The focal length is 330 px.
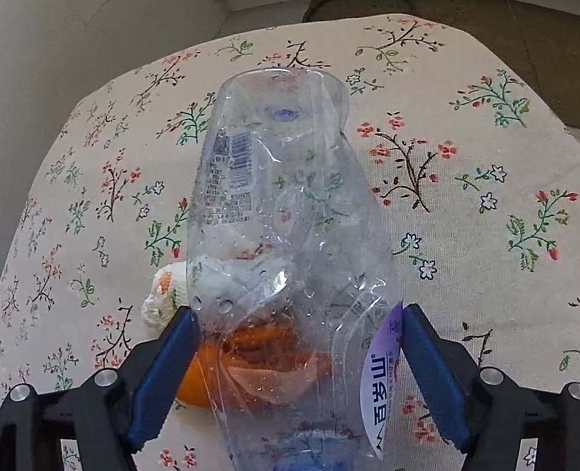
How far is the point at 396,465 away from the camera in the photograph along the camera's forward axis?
0.114m

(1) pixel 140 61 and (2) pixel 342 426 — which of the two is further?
(1) pixel 140 61

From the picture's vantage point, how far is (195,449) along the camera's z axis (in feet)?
0.477

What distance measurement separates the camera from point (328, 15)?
2.067ft

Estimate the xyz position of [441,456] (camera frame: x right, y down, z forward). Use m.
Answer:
(0.065, 0.097, 0.108)

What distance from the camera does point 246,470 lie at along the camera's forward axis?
0.093 metres

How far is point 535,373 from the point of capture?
10.6 cm

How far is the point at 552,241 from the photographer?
0.402 feet

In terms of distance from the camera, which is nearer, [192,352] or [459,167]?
[192,352]

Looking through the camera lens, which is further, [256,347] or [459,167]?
[459,167]

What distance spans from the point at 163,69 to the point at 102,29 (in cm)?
41.1

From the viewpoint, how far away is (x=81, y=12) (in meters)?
0.411

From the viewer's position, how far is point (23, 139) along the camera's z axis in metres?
0.389

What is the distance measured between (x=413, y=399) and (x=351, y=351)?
5.3 cm

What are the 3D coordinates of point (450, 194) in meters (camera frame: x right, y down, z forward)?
(0.078, -0.020, 0.146)

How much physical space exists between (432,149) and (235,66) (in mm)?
157

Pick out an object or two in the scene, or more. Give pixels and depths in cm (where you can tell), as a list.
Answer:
- crumpled tissue (164, 297): 14.6 cm
- crushed clear plastic bottle (284, 259)
- tablecloth (519, 206): 13.4 cm

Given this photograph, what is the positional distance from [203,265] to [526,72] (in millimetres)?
627
